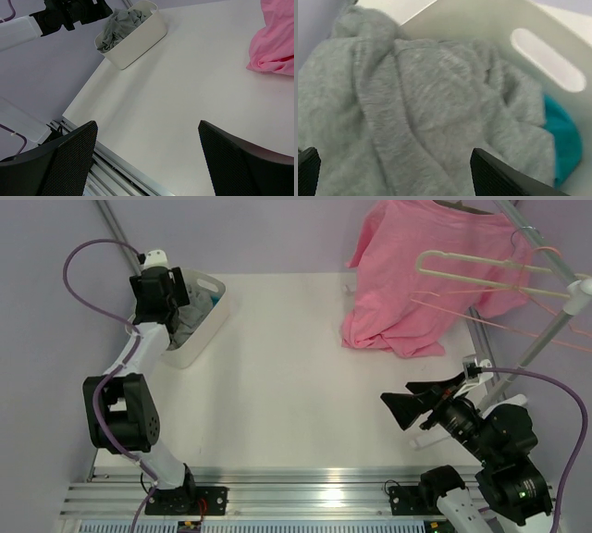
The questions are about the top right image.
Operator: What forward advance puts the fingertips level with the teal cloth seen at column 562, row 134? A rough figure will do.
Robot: 11cm
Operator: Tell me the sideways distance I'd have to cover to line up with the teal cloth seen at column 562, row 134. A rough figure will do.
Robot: right: 16cm
